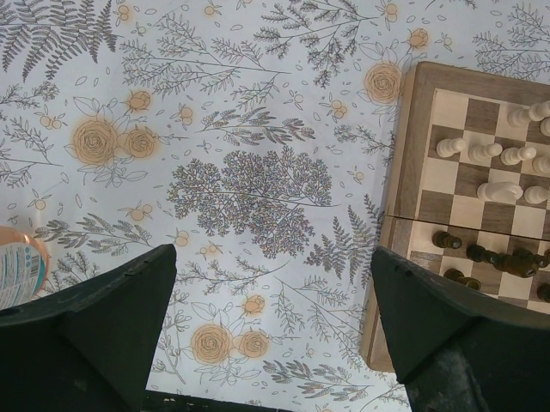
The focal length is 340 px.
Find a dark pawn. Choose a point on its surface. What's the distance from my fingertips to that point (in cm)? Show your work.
Where the fingertips would meet: at (271, 252), depth ≈ 14.9 cm
Dark pawn: at (442, 239), depth ≈ 29.8 cm
Ahead = object depth - fingertip depth = 29.8 - 14.9 = 14.9 cm
Right of the fingertips ≈ 15.0 cm
Down from the fingertips ≈ 0.8 cm
Distance = √(ahead² + right² + down²) = √(14.9² + 15.0² + 0.8²) = 21.2 cm
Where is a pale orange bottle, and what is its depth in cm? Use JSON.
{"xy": [23, 255], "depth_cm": 27.2}
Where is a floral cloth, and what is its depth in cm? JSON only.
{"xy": [220, 129], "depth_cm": 31.6}
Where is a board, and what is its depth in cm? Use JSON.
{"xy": [449, 102], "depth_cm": 30.2}
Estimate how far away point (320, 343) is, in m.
0.329
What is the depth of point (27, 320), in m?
0.061
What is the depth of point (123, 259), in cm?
31.4
